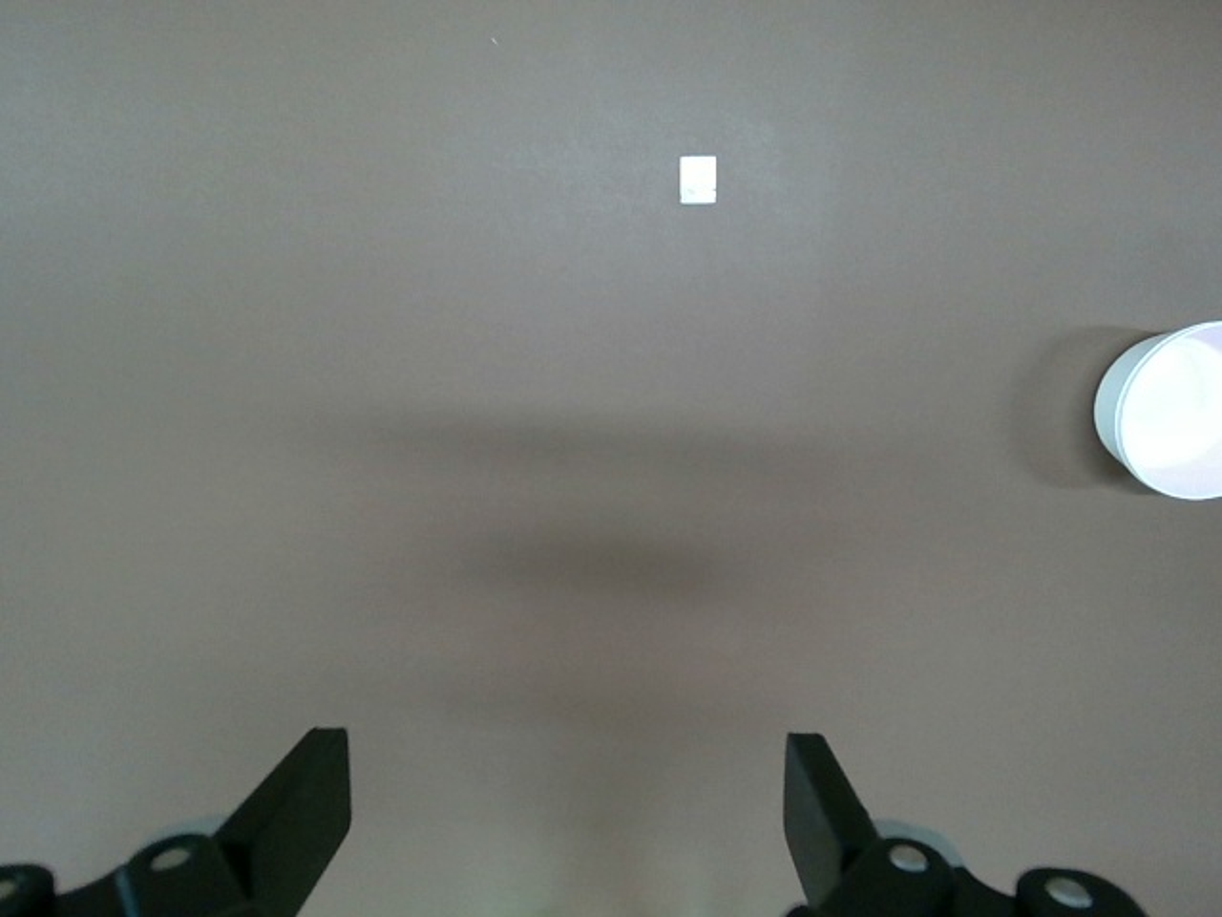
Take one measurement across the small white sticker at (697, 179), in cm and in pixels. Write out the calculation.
Physical size ~ 3.1 cm
Endpoints: (697, 155), (697, 203)
Size in the image = 203 - 155 = 48 px
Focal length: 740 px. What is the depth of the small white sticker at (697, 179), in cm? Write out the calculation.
Depth = focal length * physical size / size in the image = 740 * 3.1 / 48 = 47.8 cm
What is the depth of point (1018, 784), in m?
0.61
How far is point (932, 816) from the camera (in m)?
0.62
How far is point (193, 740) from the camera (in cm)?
62.0
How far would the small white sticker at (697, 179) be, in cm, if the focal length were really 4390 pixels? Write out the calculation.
Depth = focal length * physical size / size in the image = 4390 * 3.1 / 48 = 283.5 cm
